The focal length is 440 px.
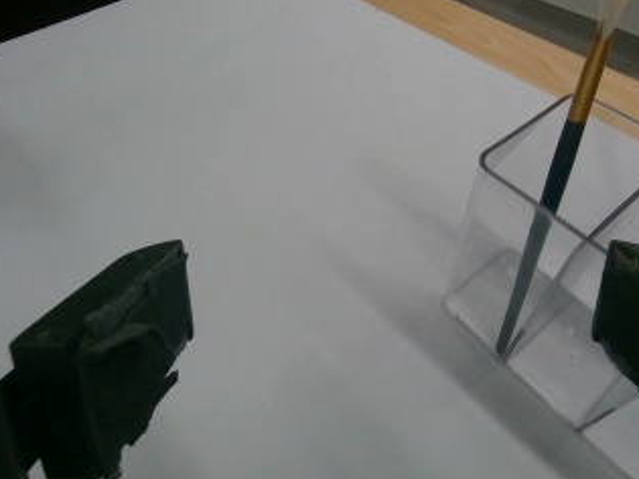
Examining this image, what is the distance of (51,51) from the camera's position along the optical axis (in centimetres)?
40.2

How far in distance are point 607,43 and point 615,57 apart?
161.2 cm

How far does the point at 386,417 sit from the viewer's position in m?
0.198

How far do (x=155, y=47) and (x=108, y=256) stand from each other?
0.222 meters

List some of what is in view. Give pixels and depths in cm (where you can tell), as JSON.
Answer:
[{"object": "brush", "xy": [548, 206]}, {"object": "box", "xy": [532, 301], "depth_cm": 16.0}]

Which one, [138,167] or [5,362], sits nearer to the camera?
[5,362]

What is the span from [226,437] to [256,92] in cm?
25.3

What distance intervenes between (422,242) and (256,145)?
5.42 inches

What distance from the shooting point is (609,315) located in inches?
3.21

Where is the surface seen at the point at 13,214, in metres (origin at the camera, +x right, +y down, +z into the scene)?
(-0.194, -0.016, 0.293)

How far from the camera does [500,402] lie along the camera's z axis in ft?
0.643

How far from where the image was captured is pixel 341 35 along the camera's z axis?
39.0 cm

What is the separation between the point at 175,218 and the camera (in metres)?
0.280

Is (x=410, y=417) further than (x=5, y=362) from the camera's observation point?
No

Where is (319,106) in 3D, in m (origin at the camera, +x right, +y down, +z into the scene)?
(0.001, -0.100, 0.333)

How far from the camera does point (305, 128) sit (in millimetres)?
319

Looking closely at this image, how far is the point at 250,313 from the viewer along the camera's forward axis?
0.773 feet

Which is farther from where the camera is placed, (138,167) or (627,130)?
(138,167)
